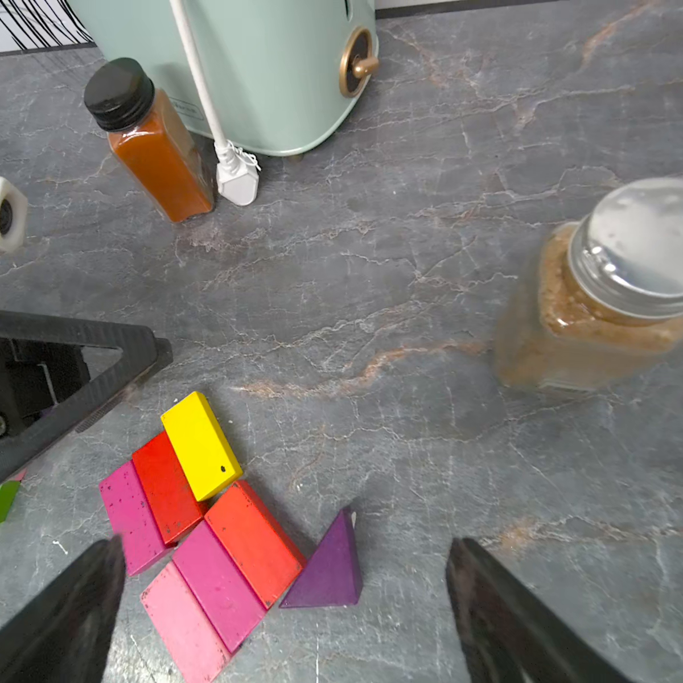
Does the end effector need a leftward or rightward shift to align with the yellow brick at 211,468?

Left

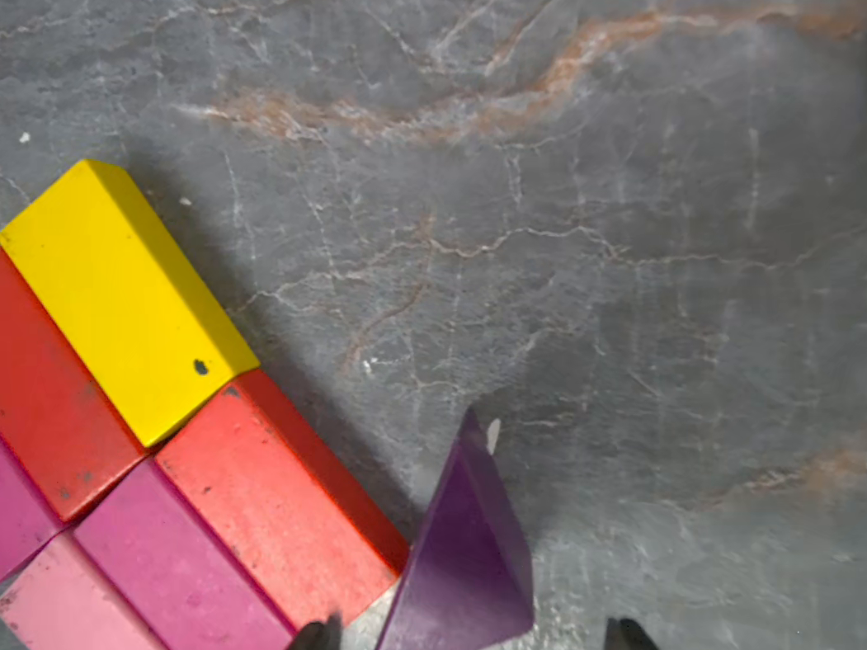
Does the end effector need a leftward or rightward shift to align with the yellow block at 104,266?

Left

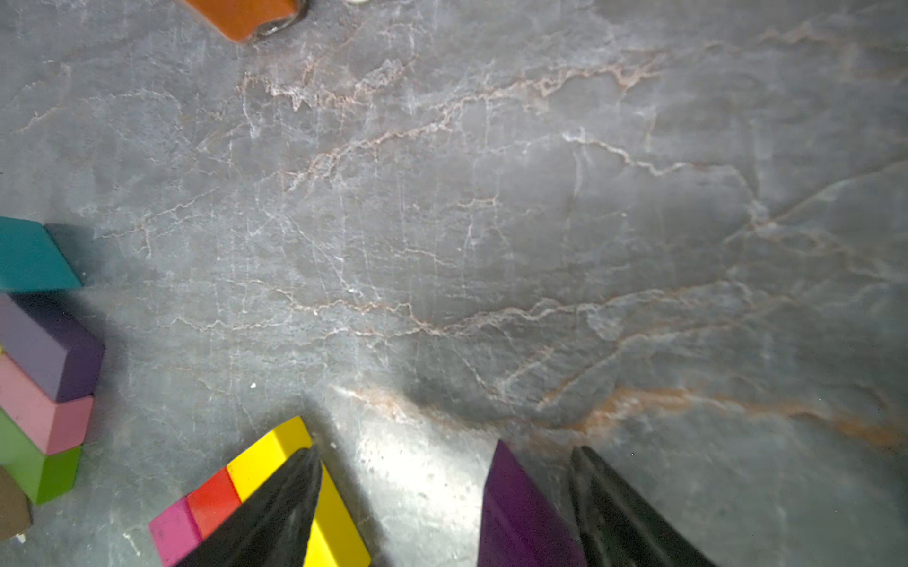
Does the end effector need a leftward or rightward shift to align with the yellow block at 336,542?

Left

